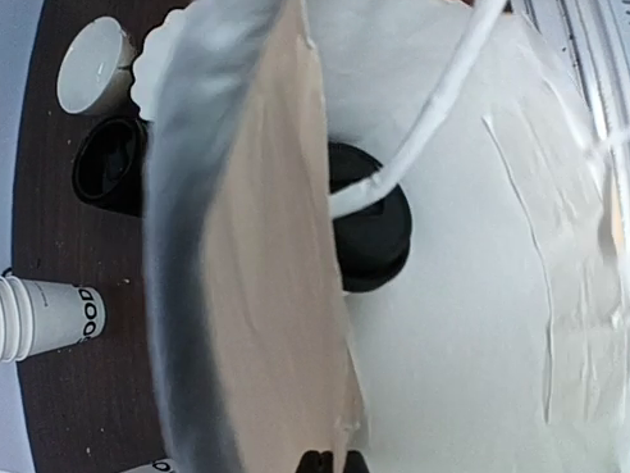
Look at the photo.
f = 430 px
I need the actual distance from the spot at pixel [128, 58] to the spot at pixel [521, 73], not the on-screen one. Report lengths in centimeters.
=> approximately 37.9 cm
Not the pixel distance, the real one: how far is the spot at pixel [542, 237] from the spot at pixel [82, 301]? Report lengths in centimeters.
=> approximately 45.1 cm
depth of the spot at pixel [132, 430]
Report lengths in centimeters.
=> approximately 43.6 cm
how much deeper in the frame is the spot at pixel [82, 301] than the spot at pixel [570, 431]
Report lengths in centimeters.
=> approximately 18.6 cm
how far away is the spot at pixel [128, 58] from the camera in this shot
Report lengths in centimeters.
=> approximately 40.4 cm
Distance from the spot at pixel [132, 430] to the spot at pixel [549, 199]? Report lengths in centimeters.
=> approximately 48.2 cm
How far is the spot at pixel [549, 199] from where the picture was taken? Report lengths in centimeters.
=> approximately 27.1 cm
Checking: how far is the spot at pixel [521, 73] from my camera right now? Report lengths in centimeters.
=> approximately 28.5 cm
